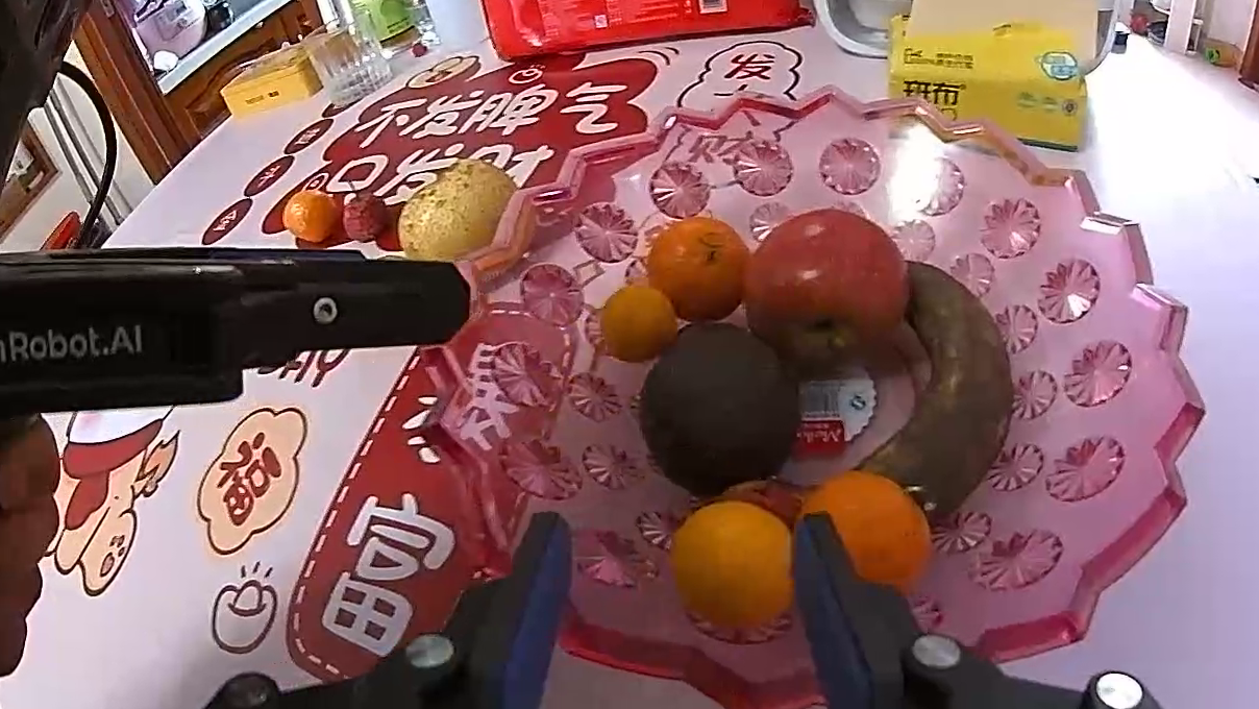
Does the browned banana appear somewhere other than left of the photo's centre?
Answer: yes
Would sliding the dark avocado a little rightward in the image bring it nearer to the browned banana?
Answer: yes
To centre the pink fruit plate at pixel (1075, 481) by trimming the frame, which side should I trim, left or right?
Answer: left
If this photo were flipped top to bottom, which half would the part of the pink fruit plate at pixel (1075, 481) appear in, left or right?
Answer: right
